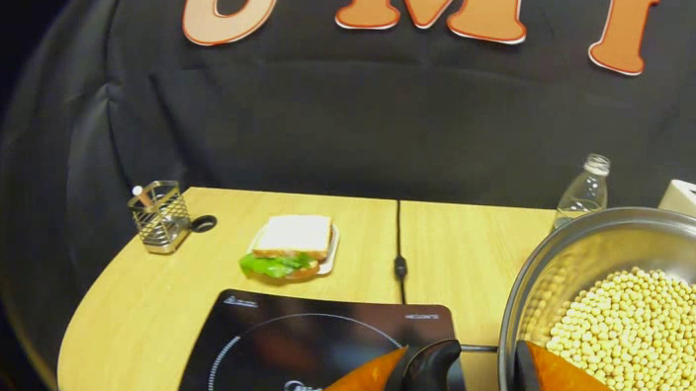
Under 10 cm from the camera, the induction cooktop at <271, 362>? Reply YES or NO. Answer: NO
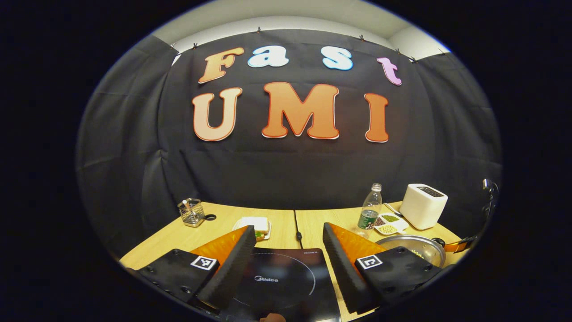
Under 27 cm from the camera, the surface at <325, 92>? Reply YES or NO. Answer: NO
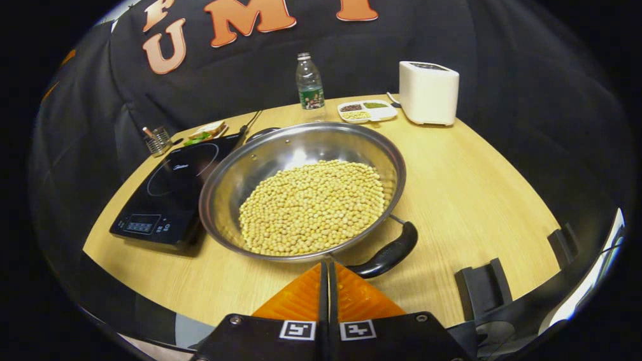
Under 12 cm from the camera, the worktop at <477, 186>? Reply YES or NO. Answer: NO
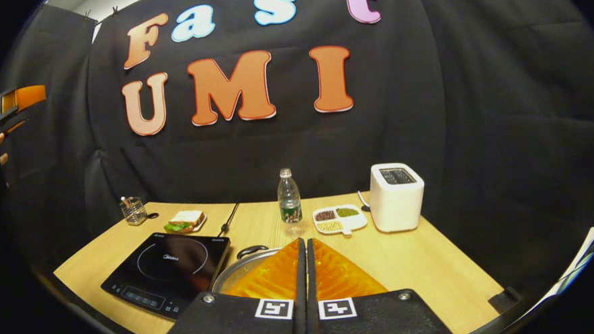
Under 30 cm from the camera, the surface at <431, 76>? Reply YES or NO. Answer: NO
